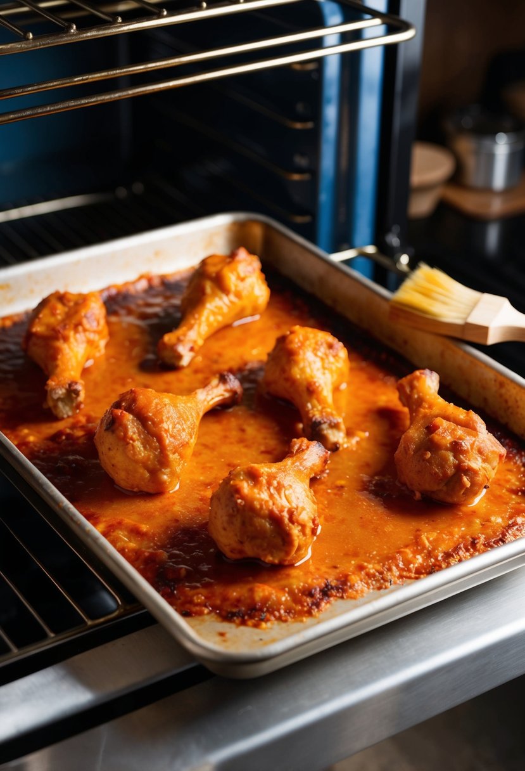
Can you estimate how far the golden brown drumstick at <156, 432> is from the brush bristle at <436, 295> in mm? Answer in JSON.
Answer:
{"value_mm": 245}
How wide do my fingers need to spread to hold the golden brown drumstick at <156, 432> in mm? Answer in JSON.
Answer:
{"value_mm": 60}
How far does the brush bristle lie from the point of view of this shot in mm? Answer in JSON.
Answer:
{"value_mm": 1009}
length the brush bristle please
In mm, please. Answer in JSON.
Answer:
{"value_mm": 54}
